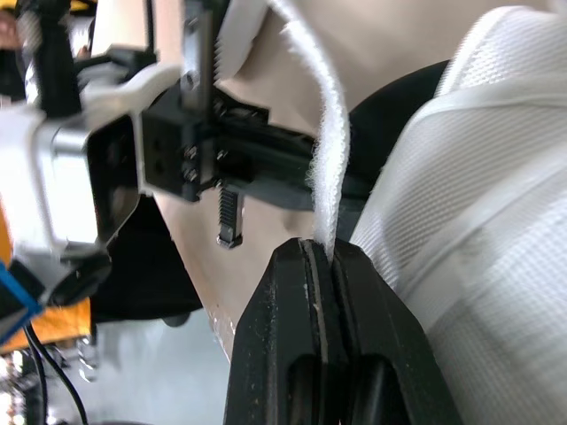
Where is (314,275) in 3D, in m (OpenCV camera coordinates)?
(0.006, 0.012, 0.071)

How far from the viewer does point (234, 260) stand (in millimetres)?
268

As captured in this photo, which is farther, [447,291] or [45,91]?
[45,91]

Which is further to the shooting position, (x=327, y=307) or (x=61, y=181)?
(x=61, y=181)

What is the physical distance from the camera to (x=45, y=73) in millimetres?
104

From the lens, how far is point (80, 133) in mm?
103

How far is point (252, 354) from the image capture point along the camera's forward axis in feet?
0.191

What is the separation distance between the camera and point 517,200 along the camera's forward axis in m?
0.068

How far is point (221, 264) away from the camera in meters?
0.285

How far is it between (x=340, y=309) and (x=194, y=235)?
27.5 cm

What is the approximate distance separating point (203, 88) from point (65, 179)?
0.208ft

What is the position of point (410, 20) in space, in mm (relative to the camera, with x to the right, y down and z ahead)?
(58, -89, 158)

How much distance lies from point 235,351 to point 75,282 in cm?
31.6

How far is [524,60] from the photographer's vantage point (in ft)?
0.297

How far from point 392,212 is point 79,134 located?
0.095 meters

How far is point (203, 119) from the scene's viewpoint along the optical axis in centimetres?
14.3

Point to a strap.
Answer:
(325, 160)

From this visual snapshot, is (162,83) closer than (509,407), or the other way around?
(509,407)
